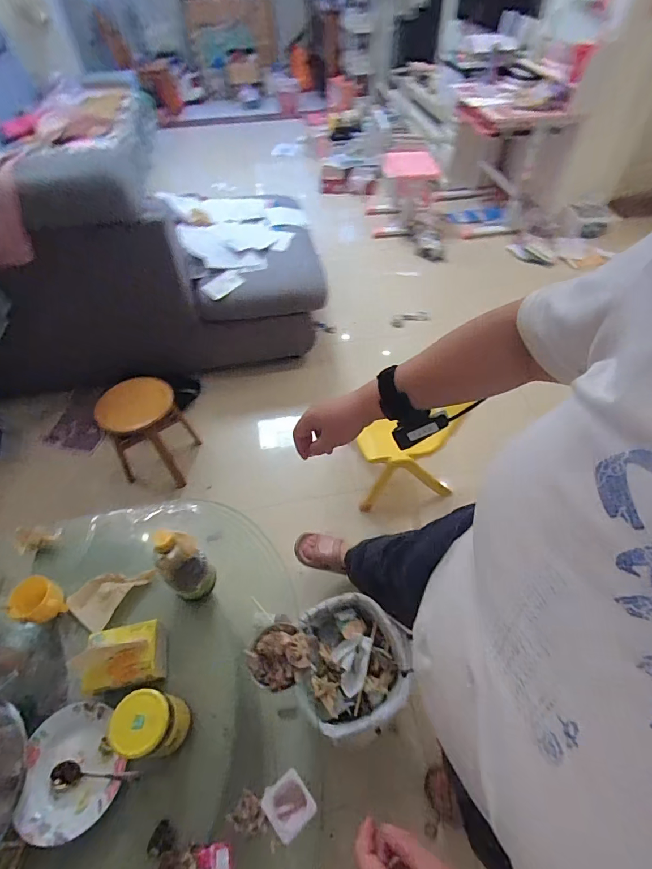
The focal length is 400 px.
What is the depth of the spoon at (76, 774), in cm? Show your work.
Edges: (50, 781), (139, 772)
Real size across the line of sight: about 14.3 cm
Size in the image = sqrt((139 - 50)^2 + (781 - 772)^2) = 89 px
Distance from the camera = focal length * real size / size in the image = 400 * 14.3 / 89 = 64.3 cm
